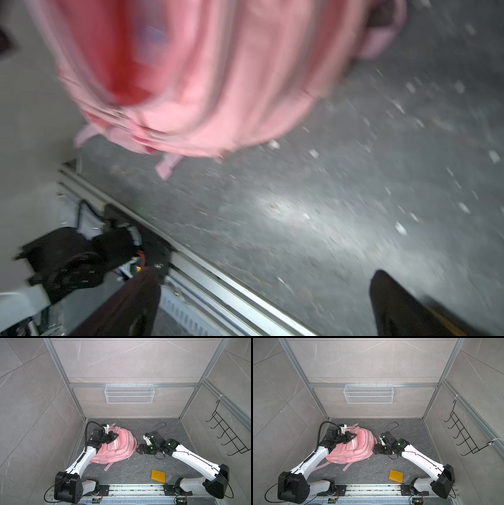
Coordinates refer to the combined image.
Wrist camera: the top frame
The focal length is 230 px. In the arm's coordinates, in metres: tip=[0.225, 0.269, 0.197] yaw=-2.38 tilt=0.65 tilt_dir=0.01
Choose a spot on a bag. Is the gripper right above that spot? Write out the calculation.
Bag: pixel (197, 45)
Where the gripper would land: (346, 187)
Error right in the image: about -0.091 m
Error up in the image: about 0.121 m
Image right, in the arm's axes = (cos(yaw), sin(yaw)) = (cos(-2.38), sin(-2.38)) = (-0.724, -0.690)
Image up, in the arm's axes = (-sin(yaw), cos(yaw)) = (0.690, -0.724)
Move = error right * image right + error up * image up = -0.091 * (-0.724, -0.690) + 0.121 * (0.690, -0.724) = (0.149, -0.025) m
Target = tip + move = (0.225, 0.269) + (0.149, -0.025) = (0.374, 0.244) m
Length of the move = sqrt(0.149^2 + (-0.025)^2) = 0.151 m
Lined up (within 0.02 m)? 0.151 >= 0.02, so no
